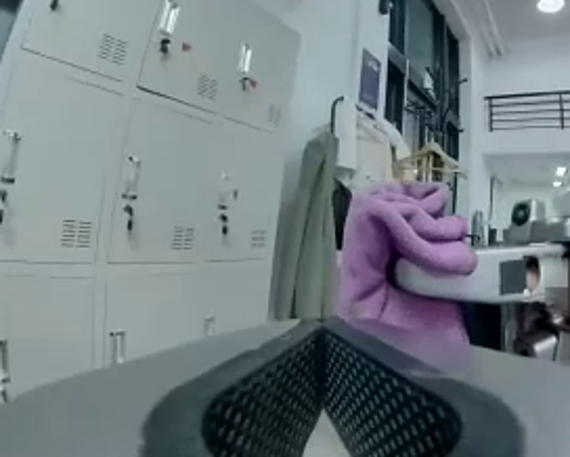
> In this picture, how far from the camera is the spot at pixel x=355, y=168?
Estimated at 1.82 m.
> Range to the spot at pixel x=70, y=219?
About 0.70 m.
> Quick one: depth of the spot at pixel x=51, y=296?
I'd estimate 0.70 m.
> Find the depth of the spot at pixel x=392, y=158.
Depth: 1.89 m.
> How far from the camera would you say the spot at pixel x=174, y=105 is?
0.84 m.
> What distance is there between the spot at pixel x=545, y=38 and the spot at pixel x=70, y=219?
8.49 m
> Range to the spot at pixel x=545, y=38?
I'd estimate 4.77 m.
